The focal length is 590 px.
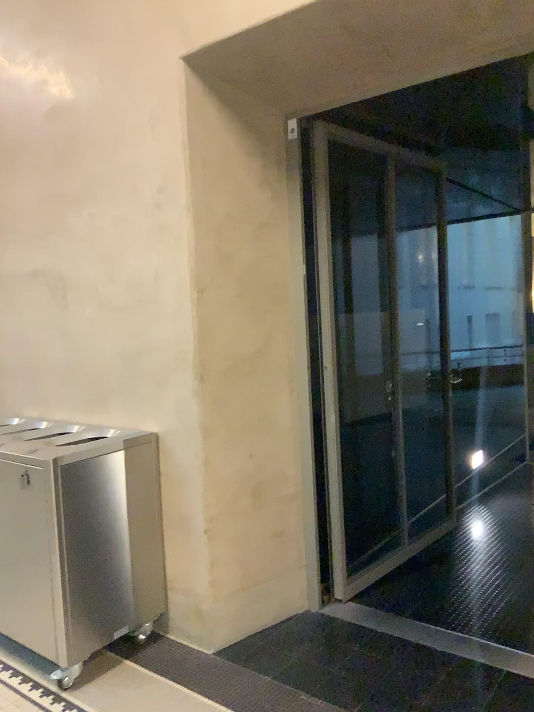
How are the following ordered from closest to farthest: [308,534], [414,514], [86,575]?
[86,575] < [308,534] < [414,514]

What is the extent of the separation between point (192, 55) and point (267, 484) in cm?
200

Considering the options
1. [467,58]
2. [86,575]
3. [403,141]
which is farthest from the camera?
[403,141]

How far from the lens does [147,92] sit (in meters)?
2.72

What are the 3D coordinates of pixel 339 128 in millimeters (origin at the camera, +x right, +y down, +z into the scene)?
(390, -1169, 3133)

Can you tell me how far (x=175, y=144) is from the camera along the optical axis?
2619mm

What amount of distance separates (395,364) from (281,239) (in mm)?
1125

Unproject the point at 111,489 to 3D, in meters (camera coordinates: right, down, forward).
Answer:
(-0.69, 0.63, 2.64)

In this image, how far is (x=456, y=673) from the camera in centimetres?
249

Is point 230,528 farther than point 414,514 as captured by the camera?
No

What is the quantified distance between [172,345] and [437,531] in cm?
238

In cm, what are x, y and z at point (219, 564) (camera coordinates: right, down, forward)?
(-22, 102, 277)

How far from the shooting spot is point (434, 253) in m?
4.00

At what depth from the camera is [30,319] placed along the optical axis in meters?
3.43

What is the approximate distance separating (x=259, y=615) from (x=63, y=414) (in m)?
1.49

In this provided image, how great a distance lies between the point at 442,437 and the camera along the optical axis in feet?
13.5

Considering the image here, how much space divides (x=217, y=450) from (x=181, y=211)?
110 centimetres

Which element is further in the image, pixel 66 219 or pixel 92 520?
pixel 66 219

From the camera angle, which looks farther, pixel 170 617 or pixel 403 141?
pixel 403 141

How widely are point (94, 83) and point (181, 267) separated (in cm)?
111

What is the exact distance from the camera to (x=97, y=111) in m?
2.94

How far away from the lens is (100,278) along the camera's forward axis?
3010 mm

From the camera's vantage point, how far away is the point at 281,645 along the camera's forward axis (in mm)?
2740
